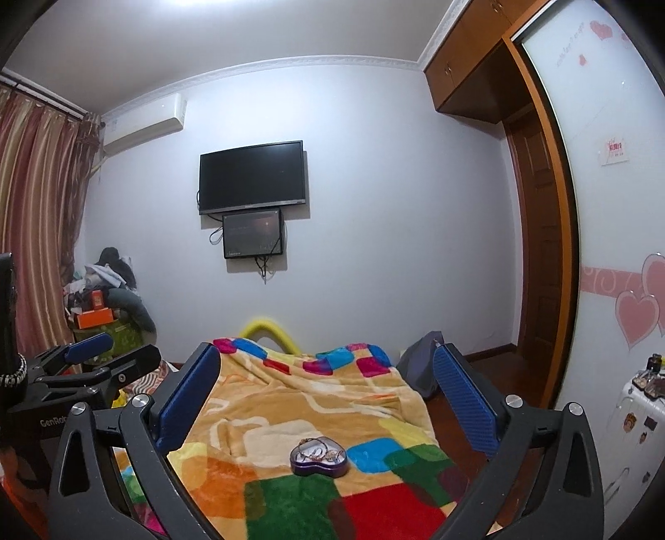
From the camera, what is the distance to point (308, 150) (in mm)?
1609

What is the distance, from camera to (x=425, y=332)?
5.725 feet

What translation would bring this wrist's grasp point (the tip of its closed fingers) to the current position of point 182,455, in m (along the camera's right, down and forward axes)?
(-0.265, 0.301, 0.207)

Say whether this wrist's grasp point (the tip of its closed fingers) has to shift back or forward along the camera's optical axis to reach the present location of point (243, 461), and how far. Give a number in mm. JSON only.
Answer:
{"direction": "forward", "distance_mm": 251}

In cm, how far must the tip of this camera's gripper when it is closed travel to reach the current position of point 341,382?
81.7

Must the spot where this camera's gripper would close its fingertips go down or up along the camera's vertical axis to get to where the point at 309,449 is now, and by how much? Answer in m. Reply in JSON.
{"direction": "down", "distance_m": 0.291}

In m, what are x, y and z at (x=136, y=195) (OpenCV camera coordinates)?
(-1.491, -0.636, 1.581)

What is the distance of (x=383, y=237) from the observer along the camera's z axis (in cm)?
167.5

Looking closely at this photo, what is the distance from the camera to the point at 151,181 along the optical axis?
1.579 m

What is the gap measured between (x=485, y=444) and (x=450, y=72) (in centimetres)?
206.3

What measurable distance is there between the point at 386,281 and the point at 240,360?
3.744 feet

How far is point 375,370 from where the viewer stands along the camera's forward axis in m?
0.887

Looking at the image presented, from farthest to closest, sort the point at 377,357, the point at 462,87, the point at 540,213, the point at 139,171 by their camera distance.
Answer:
1. the point at 139,171
2. the point at 540,213
3. the point at 462,87
4. the point at 377,357

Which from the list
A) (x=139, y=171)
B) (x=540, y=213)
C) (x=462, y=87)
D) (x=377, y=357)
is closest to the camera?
(x=377, y=357)

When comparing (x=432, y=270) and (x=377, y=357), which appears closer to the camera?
(x=377, y=357)

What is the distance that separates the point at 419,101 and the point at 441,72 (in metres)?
0.327

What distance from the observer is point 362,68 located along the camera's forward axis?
1.562 meters

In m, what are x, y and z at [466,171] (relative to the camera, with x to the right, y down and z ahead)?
(1.105, -0.802, 1.658)

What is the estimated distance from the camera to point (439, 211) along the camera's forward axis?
1.675m

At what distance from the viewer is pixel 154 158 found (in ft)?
5.135

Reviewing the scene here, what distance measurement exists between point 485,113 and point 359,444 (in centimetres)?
233.2

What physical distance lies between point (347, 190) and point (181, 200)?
3.908ft

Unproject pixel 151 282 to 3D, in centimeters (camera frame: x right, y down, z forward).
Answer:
(-130.5, 5.5, 163.9)

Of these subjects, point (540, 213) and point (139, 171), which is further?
point (139, 171)

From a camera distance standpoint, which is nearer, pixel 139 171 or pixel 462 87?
pixel 462 87

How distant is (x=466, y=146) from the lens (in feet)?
5.382

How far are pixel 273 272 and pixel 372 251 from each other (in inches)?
26.36
